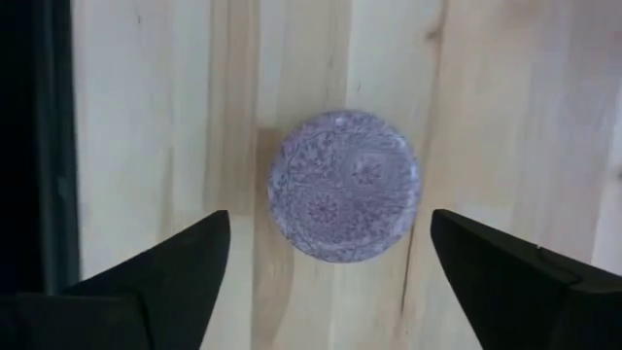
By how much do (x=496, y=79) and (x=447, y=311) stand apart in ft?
0.421

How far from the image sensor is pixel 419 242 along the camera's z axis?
0.561ft

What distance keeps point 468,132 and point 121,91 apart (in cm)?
18.4

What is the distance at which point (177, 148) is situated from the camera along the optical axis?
0.170 metres

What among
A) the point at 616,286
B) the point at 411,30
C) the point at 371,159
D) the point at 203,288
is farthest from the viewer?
the point at 411,30

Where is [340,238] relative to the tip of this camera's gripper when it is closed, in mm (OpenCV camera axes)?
(2, 9, 18)

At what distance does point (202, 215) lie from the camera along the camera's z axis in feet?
0.573

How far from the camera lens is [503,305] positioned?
7.5 centimetres

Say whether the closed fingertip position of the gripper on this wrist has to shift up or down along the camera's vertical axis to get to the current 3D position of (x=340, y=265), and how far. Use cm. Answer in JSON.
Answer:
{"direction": "down", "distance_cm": 3.3}

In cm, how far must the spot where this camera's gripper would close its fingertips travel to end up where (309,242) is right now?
2.5

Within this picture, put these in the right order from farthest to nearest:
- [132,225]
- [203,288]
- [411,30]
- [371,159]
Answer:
[132,225] > [411,30] > [371,159] > [203,288]

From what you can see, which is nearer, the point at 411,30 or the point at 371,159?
the point at 371,159

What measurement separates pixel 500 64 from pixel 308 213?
122 mm

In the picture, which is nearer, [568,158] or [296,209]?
[296,209]

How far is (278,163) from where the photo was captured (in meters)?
0.129

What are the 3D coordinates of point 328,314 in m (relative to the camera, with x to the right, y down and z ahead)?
(0.011, 0.082, 0.180)

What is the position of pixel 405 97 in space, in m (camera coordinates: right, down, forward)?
(0.050, -0.038, 0.160)

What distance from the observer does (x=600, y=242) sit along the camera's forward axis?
0.167 m

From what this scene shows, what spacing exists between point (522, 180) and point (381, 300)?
10.0 cm

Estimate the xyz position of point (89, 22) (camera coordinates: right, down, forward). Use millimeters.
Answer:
(-114, -78, 162)

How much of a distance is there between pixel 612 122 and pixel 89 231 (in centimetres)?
28.7

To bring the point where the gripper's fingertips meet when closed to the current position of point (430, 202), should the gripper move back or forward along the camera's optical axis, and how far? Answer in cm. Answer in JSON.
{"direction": "forward", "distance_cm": 5.8}

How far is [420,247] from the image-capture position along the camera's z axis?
171 mm

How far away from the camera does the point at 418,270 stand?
173mm

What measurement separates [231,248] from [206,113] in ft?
0.248

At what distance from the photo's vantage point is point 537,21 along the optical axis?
15.2 centimetres

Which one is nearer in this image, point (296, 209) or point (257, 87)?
point (296, 209)
